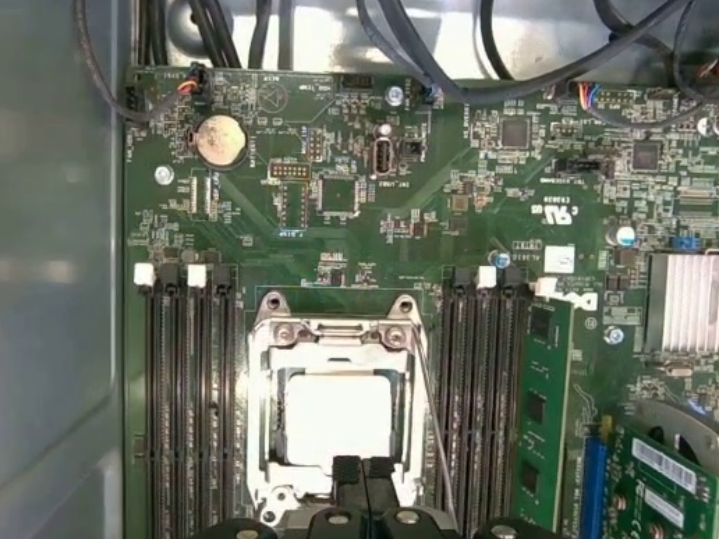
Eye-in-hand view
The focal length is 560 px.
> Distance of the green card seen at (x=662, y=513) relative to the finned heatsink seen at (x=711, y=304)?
About 9.0 centimetres
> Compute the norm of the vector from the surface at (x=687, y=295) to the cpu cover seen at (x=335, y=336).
About 15.0 centimetres
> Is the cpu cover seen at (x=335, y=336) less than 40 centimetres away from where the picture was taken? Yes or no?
Yes
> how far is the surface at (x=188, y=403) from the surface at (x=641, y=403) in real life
About 18.4 centimetres
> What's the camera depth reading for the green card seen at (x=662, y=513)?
About 20.4 centimetres
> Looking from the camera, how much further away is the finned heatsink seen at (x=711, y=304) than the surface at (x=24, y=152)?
About 9.1 centimetres
